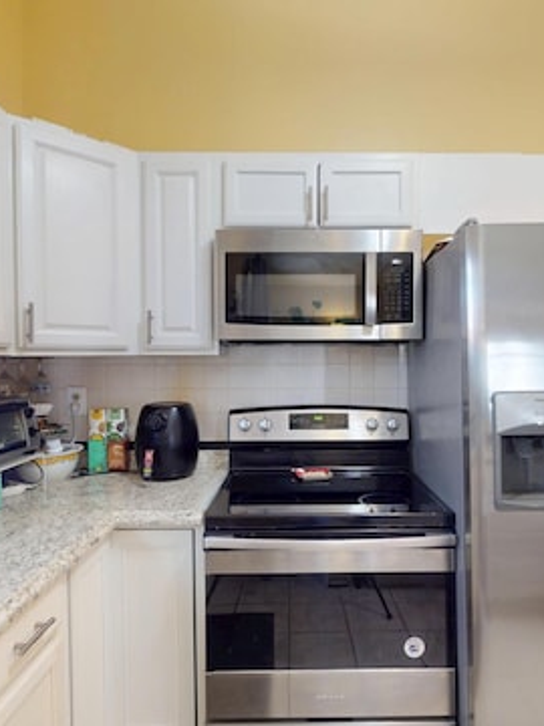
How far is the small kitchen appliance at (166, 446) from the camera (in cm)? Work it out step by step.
Edge pixels: (168, 401), (168, 480)
Real size: about 28.7 cm
Size in pixels = 480 - 401 = 79 px
Focal length: about 510 px
Distance = focal length * real size / size in pixels = 510 * 28.7 / 79 = 185.3 cm
